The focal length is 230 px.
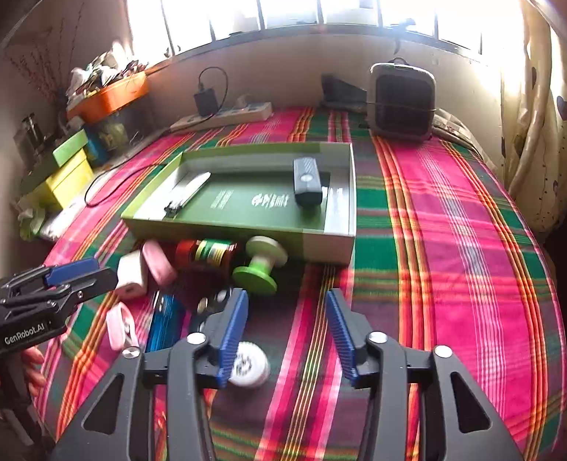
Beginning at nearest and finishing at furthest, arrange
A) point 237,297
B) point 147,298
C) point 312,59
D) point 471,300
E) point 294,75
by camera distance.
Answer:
1. point 237,297
2. point 471,300
3. point 147,298
4. point 312,59
5. point 294,75

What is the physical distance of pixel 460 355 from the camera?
0.10 m

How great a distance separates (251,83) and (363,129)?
1.034ft

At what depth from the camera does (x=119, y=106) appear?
1.364ft

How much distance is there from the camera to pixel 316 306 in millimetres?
155

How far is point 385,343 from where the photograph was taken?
0.07m

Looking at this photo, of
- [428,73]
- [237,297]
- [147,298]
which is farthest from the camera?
[428,73]

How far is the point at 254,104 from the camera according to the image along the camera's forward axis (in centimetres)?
48.1

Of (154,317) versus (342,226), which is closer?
(154,317)

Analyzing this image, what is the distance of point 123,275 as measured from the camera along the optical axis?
0.557 ft

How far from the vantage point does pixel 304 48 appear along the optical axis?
39.9 cm

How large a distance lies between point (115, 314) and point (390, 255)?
9.30 inches

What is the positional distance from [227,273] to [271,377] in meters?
0.08

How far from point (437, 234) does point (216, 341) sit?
0.685 feet

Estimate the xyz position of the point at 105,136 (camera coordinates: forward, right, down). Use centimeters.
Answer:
(46.9, -51.9, -28.1)

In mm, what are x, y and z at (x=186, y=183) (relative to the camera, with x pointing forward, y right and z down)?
(297, -137, -67)

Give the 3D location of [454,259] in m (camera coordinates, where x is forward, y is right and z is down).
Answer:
(0.161, 0.153, 0.025)

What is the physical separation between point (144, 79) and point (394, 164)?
0.69 meters

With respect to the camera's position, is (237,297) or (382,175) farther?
(382,175)

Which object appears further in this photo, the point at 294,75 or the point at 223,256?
the point at 294,75

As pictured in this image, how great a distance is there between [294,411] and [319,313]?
71 mm

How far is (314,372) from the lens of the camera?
122 mm

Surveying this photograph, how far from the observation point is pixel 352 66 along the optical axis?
1.326 ft
